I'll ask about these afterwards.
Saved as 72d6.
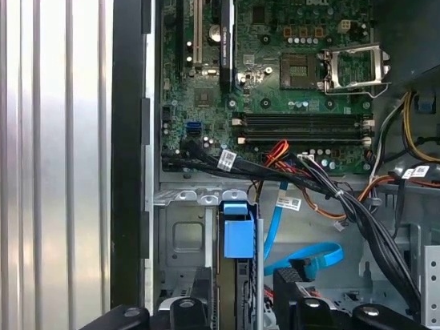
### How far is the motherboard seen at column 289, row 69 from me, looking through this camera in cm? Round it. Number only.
37

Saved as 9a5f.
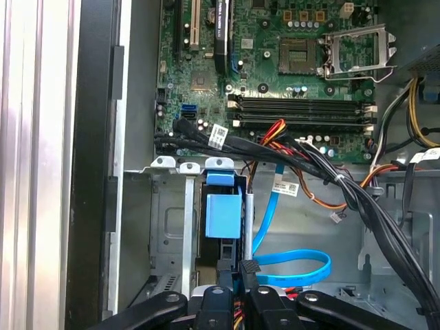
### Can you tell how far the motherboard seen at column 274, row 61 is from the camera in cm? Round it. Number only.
31

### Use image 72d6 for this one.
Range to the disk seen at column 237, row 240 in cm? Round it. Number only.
23

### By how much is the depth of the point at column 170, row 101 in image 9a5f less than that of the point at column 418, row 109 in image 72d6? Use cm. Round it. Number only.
7

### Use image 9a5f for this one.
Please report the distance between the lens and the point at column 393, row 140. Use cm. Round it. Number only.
31

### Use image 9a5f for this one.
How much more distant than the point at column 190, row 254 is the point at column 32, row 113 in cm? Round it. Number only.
16

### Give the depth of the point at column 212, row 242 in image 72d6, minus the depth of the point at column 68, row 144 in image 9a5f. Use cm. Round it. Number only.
-10

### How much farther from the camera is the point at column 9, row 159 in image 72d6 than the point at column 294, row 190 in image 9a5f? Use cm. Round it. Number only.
12

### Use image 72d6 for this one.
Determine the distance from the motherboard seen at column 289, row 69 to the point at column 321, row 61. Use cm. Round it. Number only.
4

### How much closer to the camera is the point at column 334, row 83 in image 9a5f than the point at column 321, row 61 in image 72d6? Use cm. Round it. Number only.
6

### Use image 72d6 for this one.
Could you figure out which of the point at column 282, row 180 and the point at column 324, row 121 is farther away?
point at column 324, row 121

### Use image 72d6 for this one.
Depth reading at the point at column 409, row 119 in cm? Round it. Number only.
35

